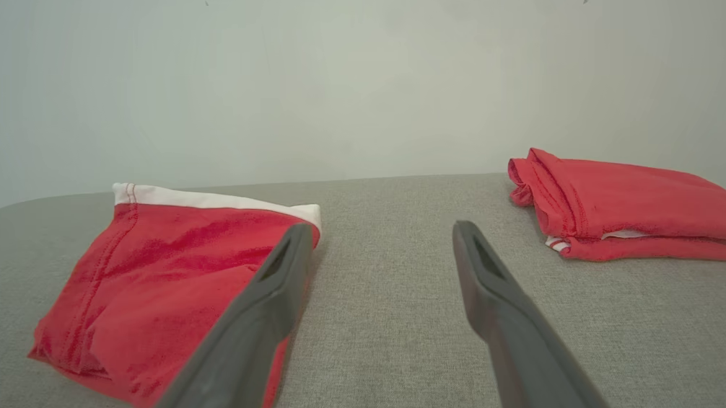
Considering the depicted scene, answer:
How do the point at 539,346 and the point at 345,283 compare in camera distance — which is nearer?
the point at 539,346

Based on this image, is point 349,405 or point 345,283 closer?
point 349,405

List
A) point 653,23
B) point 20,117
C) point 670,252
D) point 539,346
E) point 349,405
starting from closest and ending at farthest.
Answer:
point 539,346 < point 349,405 < point 670,252 < point 653,23 < point 20,117

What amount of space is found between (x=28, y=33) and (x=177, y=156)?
1.067 ft

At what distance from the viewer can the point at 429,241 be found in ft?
1.062

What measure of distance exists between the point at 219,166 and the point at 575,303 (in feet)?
2.149

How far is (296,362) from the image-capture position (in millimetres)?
228

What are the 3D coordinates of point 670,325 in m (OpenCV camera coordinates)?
(0.206, 0.081, 0.212)

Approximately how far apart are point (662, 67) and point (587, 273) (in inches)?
18.53

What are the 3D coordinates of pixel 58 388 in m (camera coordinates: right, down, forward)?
(-0.202, 0.122, 0.236)

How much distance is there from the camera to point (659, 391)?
176mm

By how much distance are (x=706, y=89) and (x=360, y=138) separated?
22.44 inches

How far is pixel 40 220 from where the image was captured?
0.480 m

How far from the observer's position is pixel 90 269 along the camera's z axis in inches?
10.49

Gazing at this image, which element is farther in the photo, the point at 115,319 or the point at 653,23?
the point at 653,23

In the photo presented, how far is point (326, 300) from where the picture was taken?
27.0cm

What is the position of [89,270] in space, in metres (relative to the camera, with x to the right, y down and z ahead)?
(-0.197, 0.048, 0.265)

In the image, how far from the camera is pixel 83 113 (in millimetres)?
711

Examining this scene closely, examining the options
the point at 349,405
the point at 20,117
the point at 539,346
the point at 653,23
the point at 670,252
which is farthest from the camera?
the point at 20,117

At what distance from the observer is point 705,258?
0.260 m

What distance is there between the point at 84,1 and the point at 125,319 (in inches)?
26.07

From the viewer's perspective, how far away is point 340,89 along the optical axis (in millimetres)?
614

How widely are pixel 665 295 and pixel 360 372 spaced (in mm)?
228
